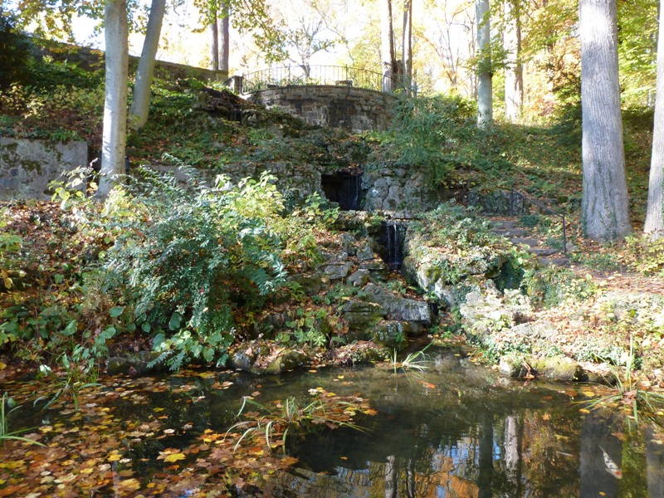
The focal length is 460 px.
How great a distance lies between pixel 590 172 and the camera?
9.12 meters

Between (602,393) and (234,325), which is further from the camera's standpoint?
(234,325)

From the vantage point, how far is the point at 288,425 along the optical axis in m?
4.09

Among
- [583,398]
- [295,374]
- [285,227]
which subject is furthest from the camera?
[285,227]

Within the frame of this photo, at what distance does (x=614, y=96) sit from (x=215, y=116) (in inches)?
440

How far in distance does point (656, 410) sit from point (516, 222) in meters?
7.04

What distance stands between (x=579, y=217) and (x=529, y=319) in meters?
4.99

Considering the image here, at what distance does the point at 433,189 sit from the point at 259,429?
10.00 m

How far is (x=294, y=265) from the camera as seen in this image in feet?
24.7

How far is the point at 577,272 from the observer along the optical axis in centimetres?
745

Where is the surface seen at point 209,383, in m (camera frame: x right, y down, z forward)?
(-1.41, 1.56, 5.29)

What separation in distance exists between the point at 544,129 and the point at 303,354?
54.5 feet

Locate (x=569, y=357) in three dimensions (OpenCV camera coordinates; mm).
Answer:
(2925, 1332, 5641)

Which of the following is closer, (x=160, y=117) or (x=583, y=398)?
(x=583, y=398)

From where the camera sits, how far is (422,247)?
8.76m

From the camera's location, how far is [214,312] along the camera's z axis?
6.00 metres

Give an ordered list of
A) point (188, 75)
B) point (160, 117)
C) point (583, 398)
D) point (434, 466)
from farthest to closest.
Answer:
1. point (188, 75)
2. point (160, 117)
3. point (583, 398)
4. point (434, 466)

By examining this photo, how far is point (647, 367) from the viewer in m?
5.18

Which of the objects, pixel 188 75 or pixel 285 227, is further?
pixel 188 75

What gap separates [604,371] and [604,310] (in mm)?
980

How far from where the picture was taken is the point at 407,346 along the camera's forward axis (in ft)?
22.0

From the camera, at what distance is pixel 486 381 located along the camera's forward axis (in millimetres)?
5379

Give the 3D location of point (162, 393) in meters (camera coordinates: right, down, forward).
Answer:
(-1.83, 1.56, 4.95)
